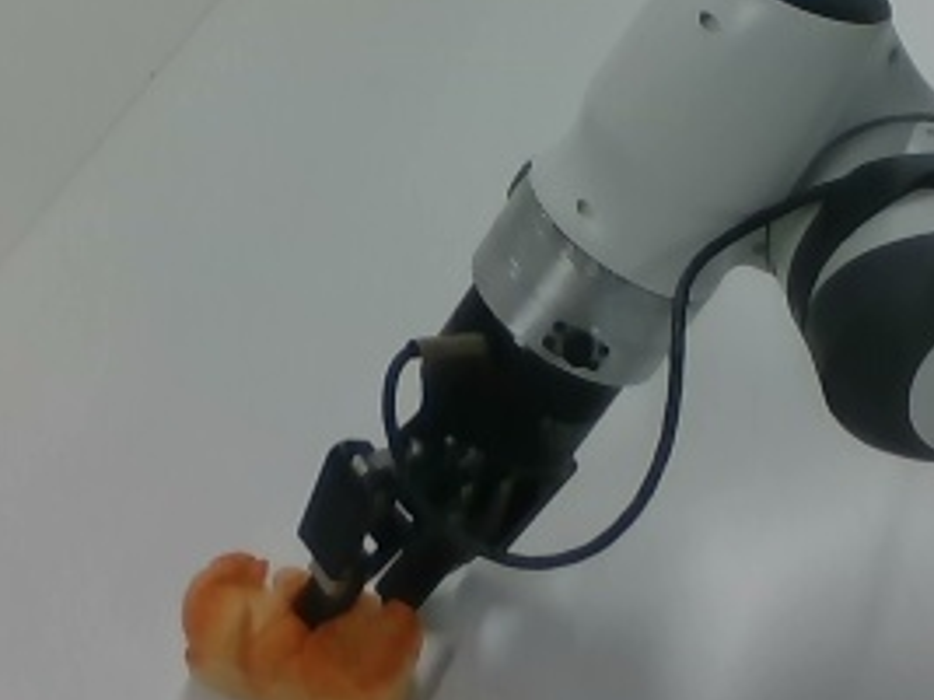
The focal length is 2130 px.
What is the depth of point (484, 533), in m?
0.912
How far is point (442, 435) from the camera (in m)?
0.849
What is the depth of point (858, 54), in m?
0.768
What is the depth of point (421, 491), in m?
0.864
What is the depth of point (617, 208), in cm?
79.3
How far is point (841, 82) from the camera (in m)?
0.771
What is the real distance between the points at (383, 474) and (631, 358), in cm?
11.2
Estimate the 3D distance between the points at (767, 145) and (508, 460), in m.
0.171
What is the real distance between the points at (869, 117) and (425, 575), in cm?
28.9
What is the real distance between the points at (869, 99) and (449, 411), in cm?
20.5
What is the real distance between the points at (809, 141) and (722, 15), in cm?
6.0
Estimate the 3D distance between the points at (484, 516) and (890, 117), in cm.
24.3
